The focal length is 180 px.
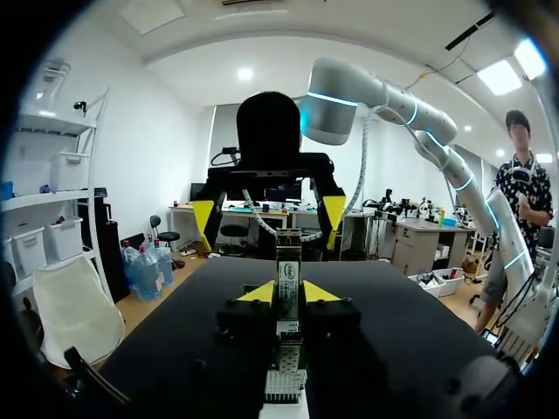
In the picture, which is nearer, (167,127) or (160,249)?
(160,249)

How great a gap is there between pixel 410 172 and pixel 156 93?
4.234 metres

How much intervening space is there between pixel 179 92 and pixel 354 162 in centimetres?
316.4

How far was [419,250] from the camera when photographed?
1.534 m

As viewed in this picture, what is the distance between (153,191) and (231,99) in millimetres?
1990

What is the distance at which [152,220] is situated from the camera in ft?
5.990

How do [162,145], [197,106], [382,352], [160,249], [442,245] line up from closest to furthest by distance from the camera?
[382,352]
[160,249]
[442,245]
[162,145]
[197,106]

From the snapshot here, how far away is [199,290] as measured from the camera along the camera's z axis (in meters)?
0.397

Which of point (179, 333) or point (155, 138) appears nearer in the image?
point (179, 333)

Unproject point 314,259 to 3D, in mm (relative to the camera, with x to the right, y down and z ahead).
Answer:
(346, 616, 2379)

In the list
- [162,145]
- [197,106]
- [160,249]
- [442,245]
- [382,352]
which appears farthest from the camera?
[197,106]

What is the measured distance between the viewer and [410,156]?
8.811ft

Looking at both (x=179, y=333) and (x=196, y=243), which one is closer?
(x=179, y=333)

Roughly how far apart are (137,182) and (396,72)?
11.082ft

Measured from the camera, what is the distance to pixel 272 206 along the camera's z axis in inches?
105.32

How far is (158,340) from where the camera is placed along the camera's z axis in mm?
198

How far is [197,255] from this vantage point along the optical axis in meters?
2.548

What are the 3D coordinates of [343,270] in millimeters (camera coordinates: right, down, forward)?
(189, 193, 585)

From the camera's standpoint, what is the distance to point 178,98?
2.140 metres

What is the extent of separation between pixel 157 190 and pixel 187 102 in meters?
1.628

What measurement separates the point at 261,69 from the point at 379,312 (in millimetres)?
2544

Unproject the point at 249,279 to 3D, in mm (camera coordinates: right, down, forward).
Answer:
(-110, 188, 490)

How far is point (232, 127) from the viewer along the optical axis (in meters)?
2.928
